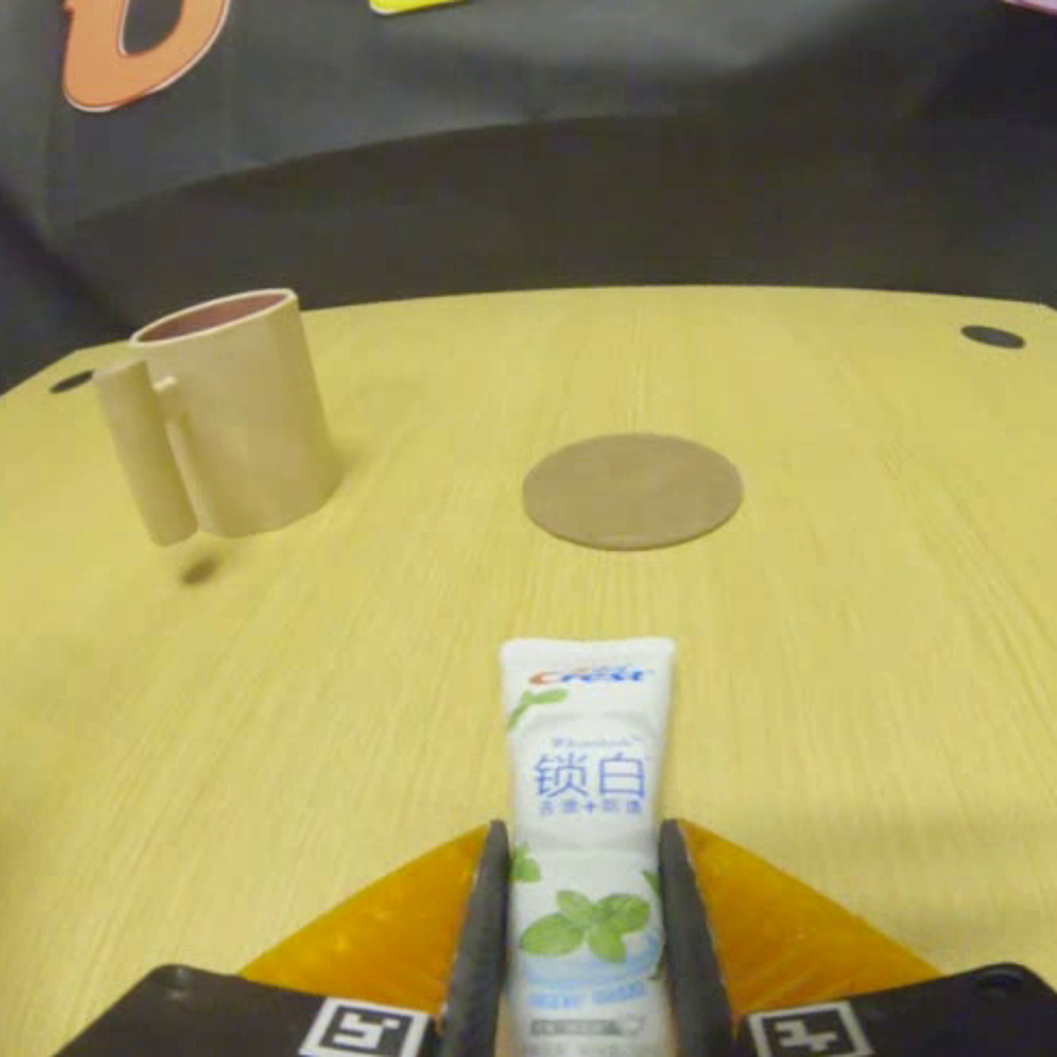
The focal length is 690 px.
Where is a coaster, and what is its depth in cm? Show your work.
Position in the image: (629, 489)
Edges: (521, 500), (742, 483)
Span in the image = sqrt((742 - 521)**2 + (500 - 483)**2) = 222 px
Real span ~ 9.5 cm
Distance = focal length * real span / span in the image = 690 * 9.5 / 222 = 29.5 cm
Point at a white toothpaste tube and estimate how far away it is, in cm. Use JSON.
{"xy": [584, 750], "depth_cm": 14.3}
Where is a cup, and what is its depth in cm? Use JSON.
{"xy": [224, 412], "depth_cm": 24.9}
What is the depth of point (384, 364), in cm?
45.9
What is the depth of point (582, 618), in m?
0.223
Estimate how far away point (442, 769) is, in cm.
17.3
